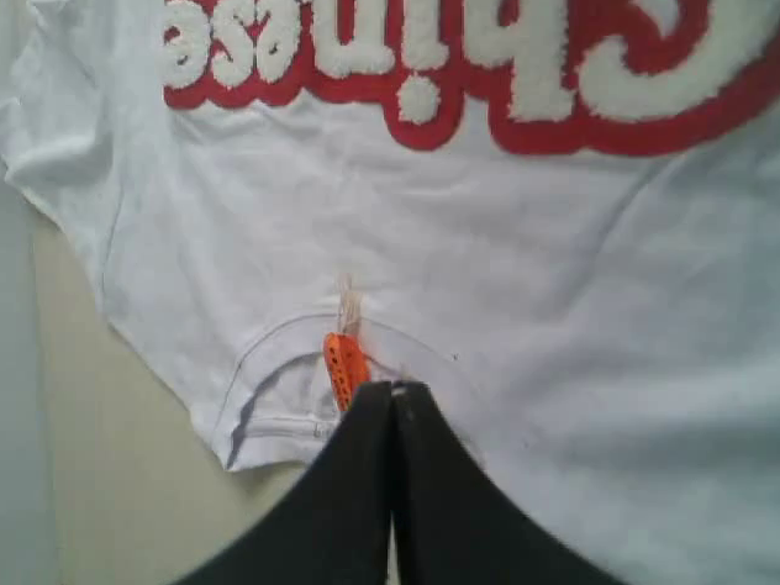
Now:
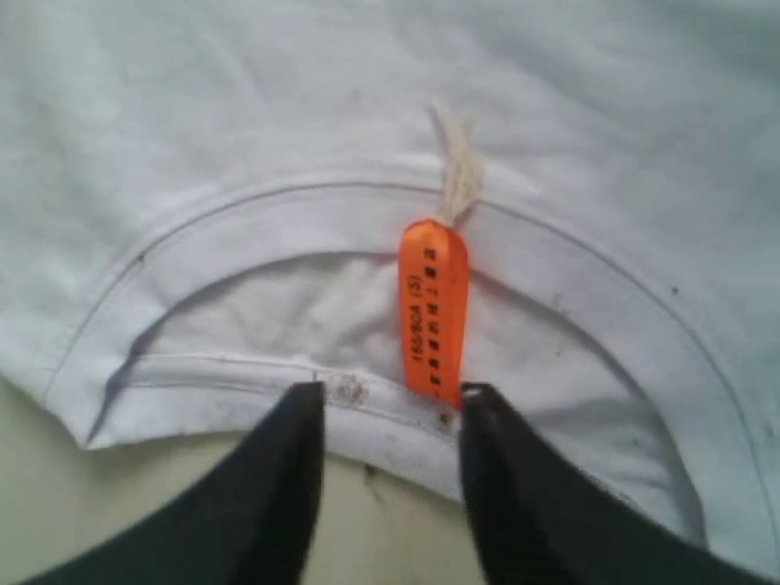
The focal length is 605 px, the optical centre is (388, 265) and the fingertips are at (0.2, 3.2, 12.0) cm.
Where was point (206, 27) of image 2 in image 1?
[249, 246]
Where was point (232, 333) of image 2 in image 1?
[280, 404]
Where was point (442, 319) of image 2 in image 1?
[347, 385]
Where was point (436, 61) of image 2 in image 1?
[332, 249]
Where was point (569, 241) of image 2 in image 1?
[402, 334]
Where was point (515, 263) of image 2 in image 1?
[382, 350]
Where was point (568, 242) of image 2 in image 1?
[402, 335]
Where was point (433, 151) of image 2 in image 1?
[337, 293]
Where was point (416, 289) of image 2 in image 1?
[332, 370]
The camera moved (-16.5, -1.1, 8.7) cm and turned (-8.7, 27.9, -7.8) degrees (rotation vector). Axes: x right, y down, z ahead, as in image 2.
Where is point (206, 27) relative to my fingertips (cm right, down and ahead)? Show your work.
Match in image 1: (249, 246)
Lens distortion: small
Without the rotation = (249, 246) rotated by (8.7, -27.9, 7.8) degrees = (-130, 82)
Disparity in x = -130 - 206 = -336 px
Pixels from centre = -130 - 388 = -518 px
Depth = (focal length · move right - pixels from centre · move ahead) / disparity = (605 · (-16.5) - (-518) · 8.7) / (-336) = (-9982.5 - (-4506.6)) / (-336) = -5475.9 / (-336) = 16.3 cm
Right of the camera ≈ -4.8 cm
Down from the camera ≈ -6.3 cm
From the fingertips = (right, down, depth) - fingertips = (-4.8, -6.3, 16.3) - (0.2, 3.2, 12.0) = (-5.0, -9.5, 4.3) cm
If I closed now, would that point be between the fingertips? no
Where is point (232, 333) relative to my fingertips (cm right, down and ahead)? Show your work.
Match in image 1: (280, 404)
Lens distortion: small
Without the rotation = (280, 404) rotated by (8.7, -27.9, 7.8) degrees = (-94, 288)
Disparity in x = -94 - 232 = -326 px
Pixels from centre = -94 - 388 = -482 px
Depth = (focal length · move right - pixels from centre · move ahead) / disparity = (605 · (-16.5) - (-482) · 8.7) / (-326) = (-9982.5 - (-4193.4)) / (-326) = -5789.1 / (-326) = 17.8 cm
Right of the camera = (x - centre x) · depth / focal length = (232 - 388) · 17.8 / 605 = -4.6 cm
Down from the camera = (y - centre y) · depth / focal length = (333 - 265) · 17.8 / 605 = 2.0 cm
From the fingertips = (right, down, depth) - fingertips = (-4.6, 2.0, 17.8) - (0.2, 3.2, 12.0) = (-4.8, -1.2, 5.8) cm
If I closed now, would that point be between the fingertips? no
